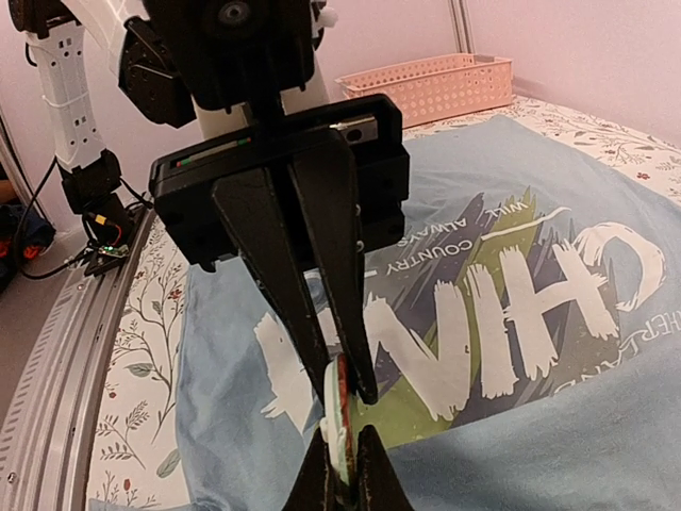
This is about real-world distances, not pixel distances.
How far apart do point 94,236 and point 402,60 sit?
69.0cm

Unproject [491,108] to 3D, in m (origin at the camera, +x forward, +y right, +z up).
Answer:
(0.563, 0.258, 0.253)

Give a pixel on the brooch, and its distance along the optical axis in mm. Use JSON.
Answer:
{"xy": [336, 410], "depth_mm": 84}

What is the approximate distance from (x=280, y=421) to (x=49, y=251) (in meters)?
0.69

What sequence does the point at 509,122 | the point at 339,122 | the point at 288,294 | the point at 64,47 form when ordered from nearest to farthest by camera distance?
the point at 288,294 < the point at 339,122 < the point at 64,47 < the point at 509,122

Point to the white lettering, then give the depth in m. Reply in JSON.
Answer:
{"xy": [479, 319], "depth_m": 0.216}

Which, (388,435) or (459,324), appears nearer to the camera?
(388,435)

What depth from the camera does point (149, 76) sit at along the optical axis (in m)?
0.19

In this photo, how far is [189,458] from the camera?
0.587ft

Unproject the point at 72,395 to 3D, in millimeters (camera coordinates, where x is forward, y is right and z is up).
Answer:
(240, -236, -124)

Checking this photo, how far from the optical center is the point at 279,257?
0.352 ft

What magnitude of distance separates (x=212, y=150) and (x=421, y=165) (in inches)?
13.17

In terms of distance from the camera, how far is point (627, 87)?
0.39 meters

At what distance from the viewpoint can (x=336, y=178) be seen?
115 millimetres

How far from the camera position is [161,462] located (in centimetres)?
18.0

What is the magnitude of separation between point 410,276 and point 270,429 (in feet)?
0.48

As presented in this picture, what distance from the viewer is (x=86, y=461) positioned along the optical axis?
184 millimetres

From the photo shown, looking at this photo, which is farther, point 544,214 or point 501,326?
point 544,214

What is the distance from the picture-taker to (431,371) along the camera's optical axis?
0.642 feet
